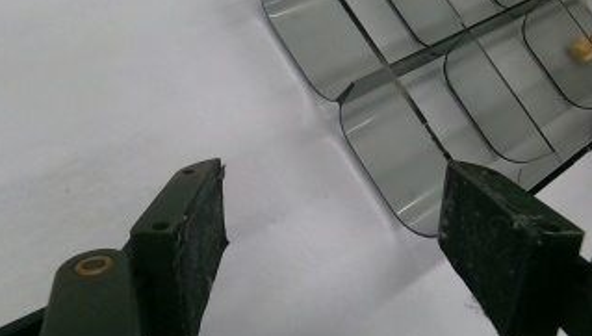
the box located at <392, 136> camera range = 166 mm
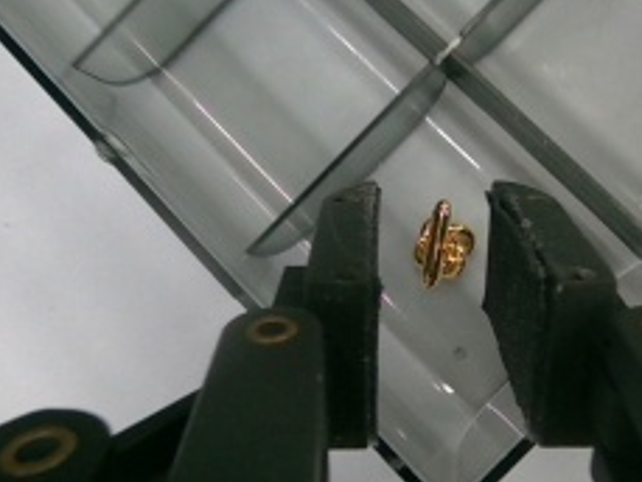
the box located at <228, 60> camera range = 158 mm
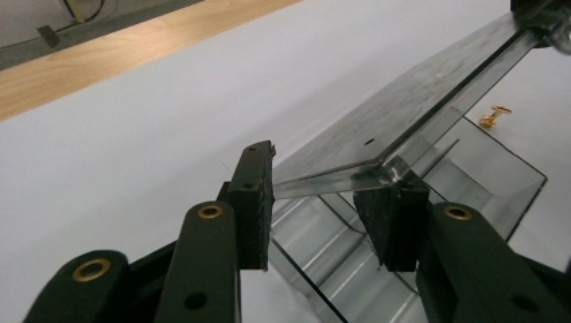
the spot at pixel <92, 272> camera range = 58 mm
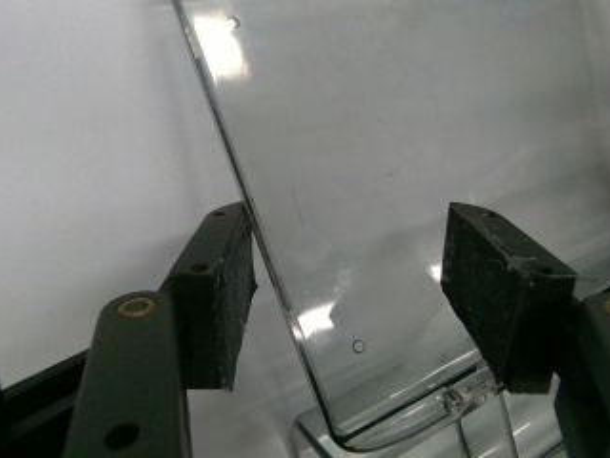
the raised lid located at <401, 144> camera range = 147 mm
